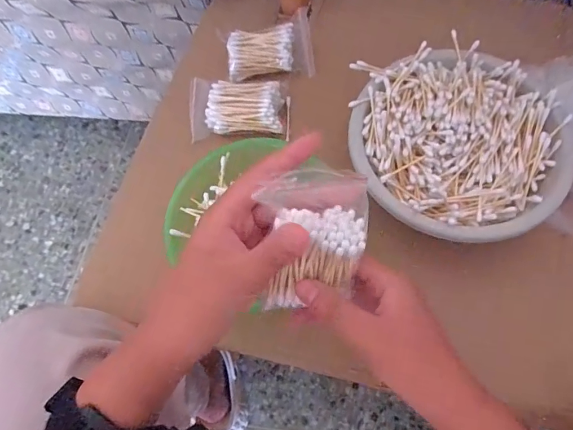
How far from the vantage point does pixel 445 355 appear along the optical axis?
25.2 cm

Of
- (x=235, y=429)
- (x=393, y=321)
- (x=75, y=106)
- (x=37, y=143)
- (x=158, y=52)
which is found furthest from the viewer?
(x=37, y=143)

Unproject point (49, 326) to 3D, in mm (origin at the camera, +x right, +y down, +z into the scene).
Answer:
(-163, 77, 302)

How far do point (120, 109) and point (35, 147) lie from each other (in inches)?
10.57

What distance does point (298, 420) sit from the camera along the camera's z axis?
75.0cm

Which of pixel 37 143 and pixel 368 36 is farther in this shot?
pixel 37 143

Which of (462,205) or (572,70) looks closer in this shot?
(462,205)

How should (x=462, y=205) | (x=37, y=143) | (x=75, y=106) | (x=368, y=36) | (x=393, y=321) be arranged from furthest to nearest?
(x=37, y=143)
(x=75, y=106)
(x=368, y=36)
(x=462, y=205)
(x=393, y=321)

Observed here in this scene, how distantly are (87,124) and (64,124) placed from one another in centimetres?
5.6

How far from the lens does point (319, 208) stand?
9.98 inches

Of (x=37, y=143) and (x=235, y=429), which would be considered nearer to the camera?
(x=235, y=429)

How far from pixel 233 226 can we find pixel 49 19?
0.658 m

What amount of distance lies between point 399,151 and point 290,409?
585 mm

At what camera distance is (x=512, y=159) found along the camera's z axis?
355 millimetres

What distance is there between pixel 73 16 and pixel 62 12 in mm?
15

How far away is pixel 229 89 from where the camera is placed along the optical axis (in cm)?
46.5

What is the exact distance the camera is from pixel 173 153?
1.643 ft

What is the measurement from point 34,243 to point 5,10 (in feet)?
1.567

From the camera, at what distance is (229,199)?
24.6 centimetres

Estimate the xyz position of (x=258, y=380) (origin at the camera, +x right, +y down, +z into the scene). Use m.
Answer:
(-0.050, 0.311, 0.784)

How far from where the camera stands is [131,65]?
31.57 inches

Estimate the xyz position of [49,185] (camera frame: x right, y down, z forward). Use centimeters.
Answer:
(-54.3, -6.8, 100.5)

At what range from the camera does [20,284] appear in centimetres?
91.7
